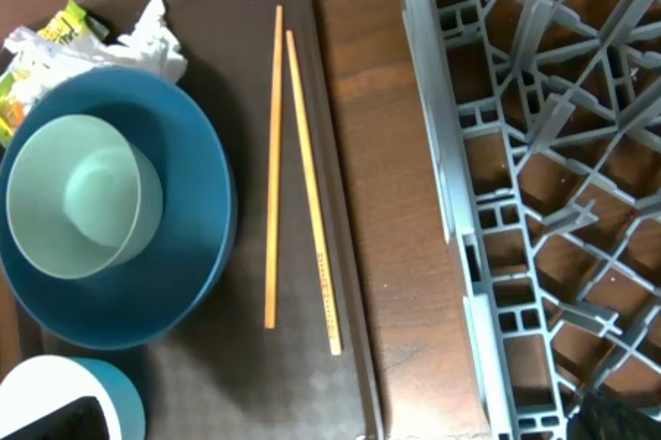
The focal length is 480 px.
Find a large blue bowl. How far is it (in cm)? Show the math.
Position in the image: (109, 310)
Opposite edges: (115, 68), (115, 348)
Apparent size = 348 - 68 = 280 px
Real size ~ 19.9 cm
Depth = focal length * real size / apparent size = 480 * 19.9 / 280 = 34.1 cm
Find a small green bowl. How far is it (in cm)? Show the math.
Position in the image: (82, 184)
Opposite edges: (23, 145), (134, 256)
Apparent size = sqrt((134 - 23)**2 + (256 - 145)**2) = 157 px
Real size ~ 11.8 cm
Depth = focal length * real size / apparent size = 480 * 11.8 / 157 = 36.1 cm
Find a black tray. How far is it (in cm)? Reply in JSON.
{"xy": [249, 393], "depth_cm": 35.7}
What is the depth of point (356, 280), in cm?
33.0
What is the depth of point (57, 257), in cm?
35.9
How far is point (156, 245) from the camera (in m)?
0.375
